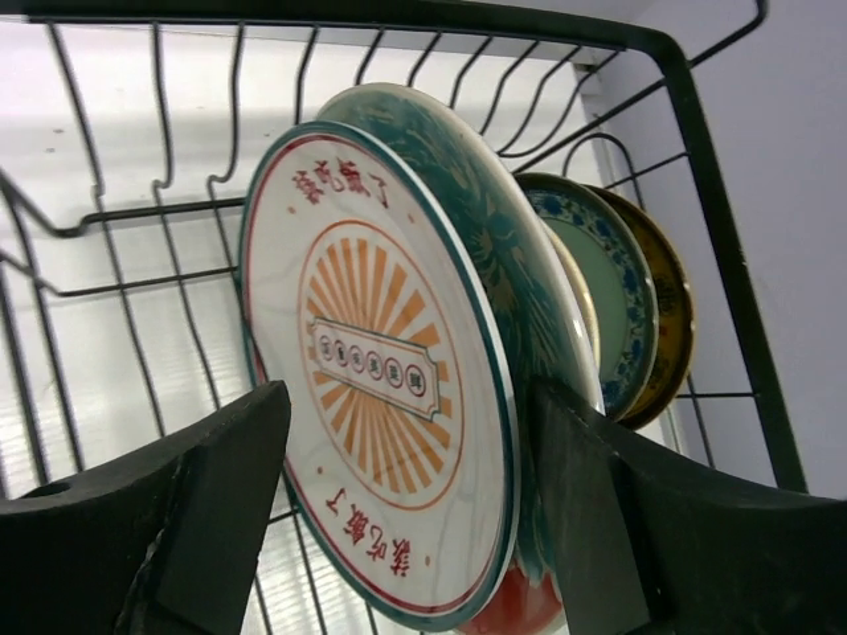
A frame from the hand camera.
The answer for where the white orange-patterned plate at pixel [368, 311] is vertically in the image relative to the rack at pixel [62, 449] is up.
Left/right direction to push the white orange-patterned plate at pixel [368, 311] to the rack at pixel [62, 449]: left.
